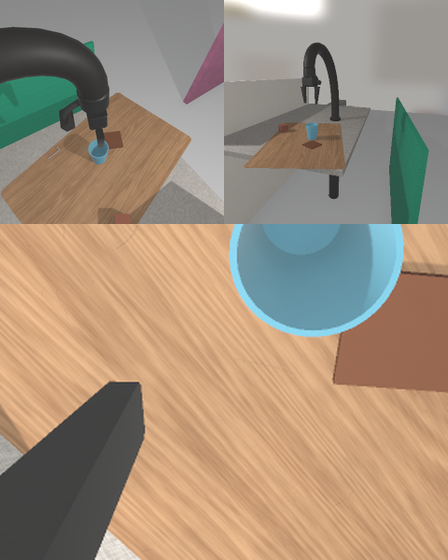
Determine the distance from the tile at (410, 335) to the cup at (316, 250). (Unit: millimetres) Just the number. 76
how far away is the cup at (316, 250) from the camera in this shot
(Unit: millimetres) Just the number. 297
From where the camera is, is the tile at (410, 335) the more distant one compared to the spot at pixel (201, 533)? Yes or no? no
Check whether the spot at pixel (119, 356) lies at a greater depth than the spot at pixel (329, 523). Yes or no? no
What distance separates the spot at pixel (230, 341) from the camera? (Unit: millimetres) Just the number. 331
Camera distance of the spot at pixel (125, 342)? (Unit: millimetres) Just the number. 336
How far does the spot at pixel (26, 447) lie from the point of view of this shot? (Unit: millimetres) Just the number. 377
